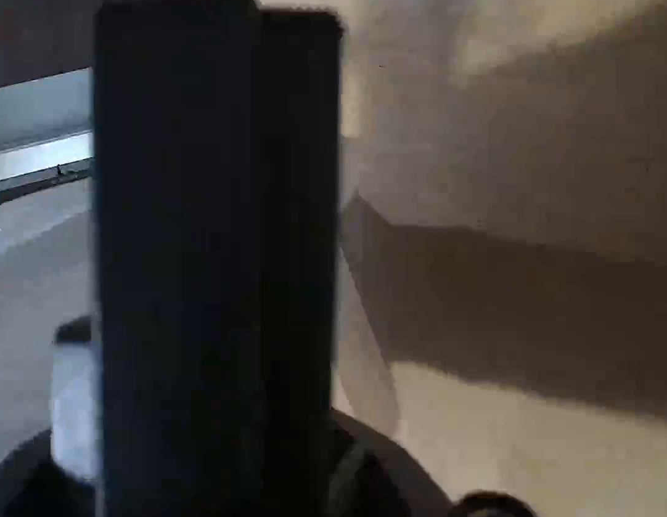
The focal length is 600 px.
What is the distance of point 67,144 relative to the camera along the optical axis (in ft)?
18.367

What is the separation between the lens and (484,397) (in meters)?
0.333

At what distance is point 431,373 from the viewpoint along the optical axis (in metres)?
0.378

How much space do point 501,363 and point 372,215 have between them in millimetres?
125

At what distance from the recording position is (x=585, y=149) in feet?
0.735

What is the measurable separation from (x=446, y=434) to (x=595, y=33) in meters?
0.256

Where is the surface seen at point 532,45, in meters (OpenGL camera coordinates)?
(0.077, 0.080, -0.230)

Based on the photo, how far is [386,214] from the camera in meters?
0.373

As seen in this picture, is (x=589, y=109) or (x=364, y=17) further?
(x=364, y=17)

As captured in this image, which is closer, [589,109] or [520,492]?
[589,109]

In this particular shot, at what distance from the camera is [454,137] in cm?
29.1

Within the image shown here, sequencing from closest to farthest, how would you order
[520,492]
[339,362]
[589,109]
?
[589,109]
[520,492]
[339,362]

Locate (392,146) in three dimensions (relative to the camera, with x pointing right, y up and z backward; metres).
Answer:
(0.035, 0.062, -0.343)

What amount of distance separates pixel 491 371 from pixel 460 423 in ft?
0.195

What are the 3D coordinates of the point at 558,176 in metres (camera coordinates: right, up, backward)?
(0.088, 0.031, -0.241)

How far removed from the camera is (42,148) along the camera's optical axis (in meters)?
5.496

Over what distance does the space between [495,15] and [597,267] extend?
4.16 inches

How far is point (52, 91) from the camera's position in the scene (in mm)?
5246

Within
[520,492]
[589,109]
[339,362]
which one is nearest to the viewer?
[589,109]

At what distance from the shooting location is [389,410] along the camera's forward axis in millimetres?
452

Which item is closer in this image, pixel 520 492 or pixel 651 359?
pixel 651 359

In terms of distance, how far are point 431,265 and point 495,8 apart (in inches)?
5.72

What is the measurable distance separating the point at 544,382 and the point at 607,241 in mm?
84
